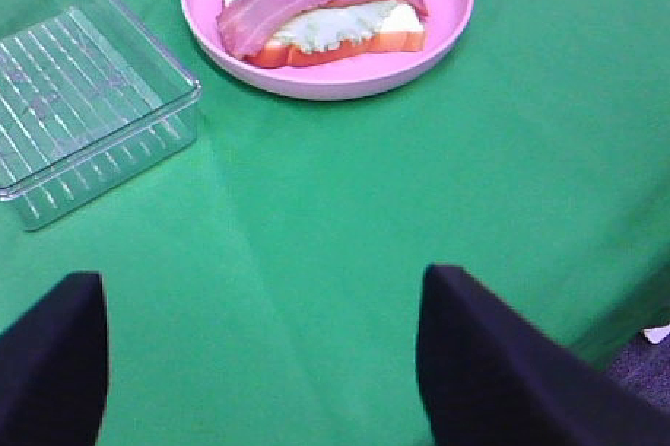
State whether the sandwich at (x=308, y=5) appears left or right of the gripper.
Right!

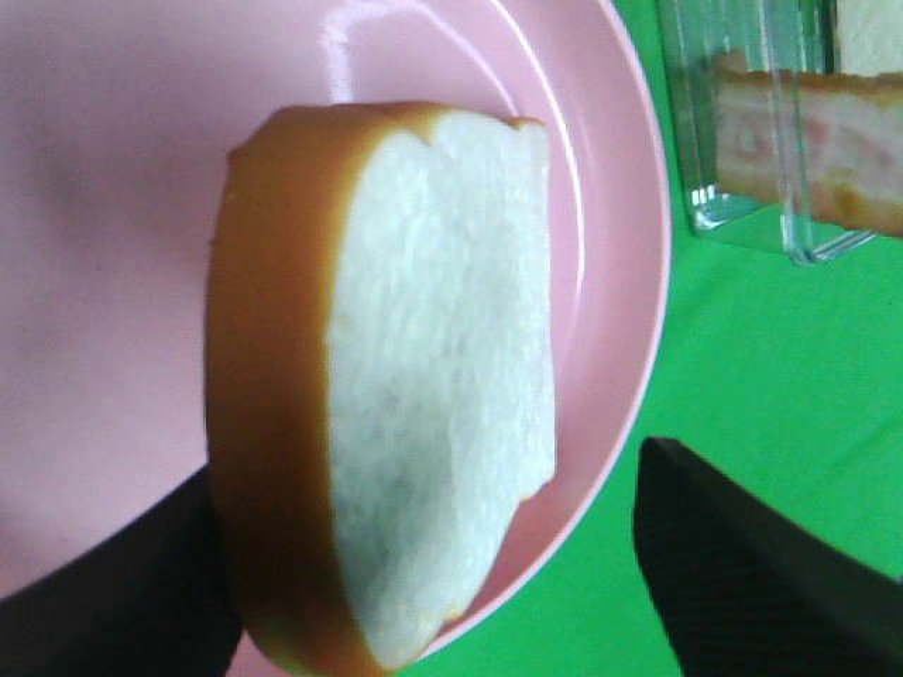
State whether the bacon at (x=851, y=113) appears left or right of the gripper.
Right!

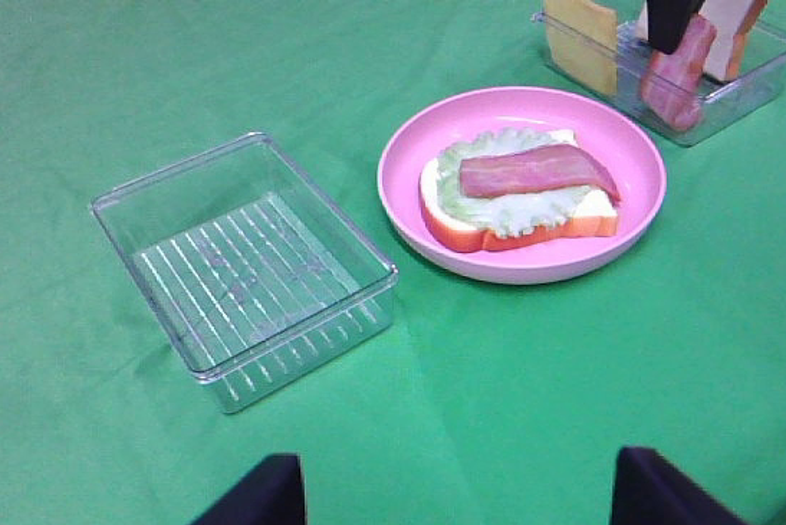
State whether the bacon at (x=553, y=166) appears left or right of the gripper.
Right!

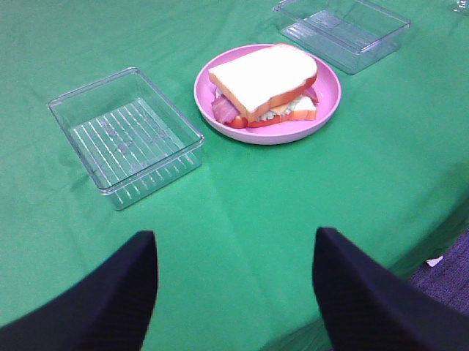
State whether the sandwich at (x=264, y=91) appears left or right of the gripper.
Right!

